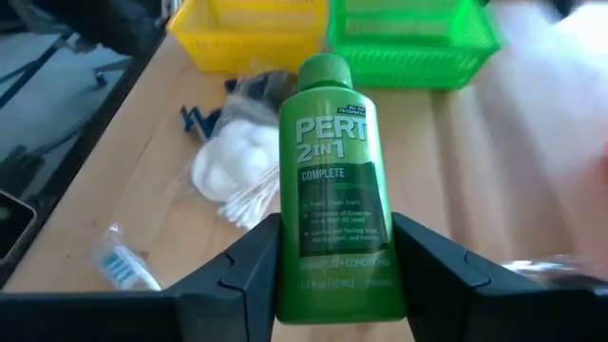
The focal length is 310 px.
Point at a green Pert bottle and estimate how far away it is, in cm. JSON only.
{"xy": [338, 276], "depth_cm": 8.1}
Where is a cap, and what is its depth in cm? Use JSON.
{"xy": [324, 69], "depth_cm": 11.9}
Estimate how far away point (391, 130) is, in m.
0.283
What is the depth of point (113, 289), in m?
0.208
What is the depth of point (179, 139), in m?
0.284
